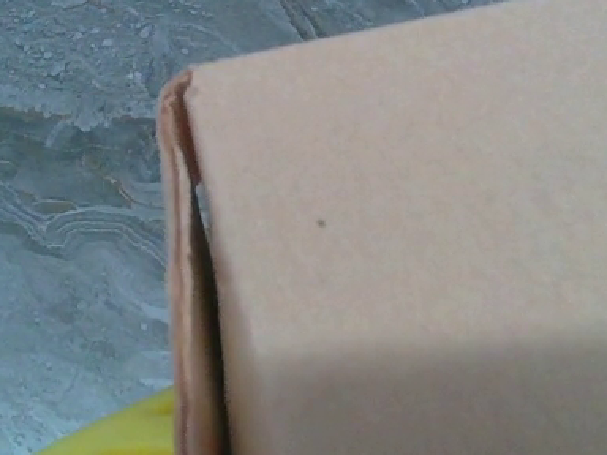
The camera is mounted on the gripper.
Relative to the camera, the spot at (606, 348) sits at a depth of 5.0 cm.
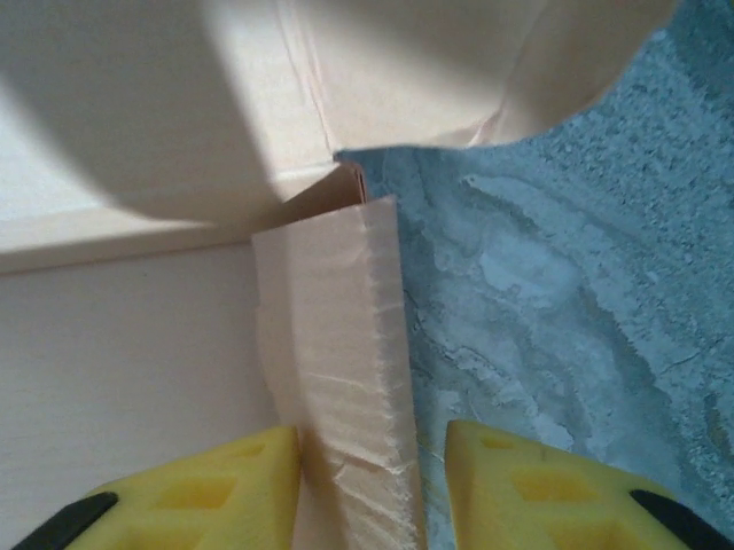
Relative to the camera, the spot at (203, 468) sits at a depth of 7.2 cm.
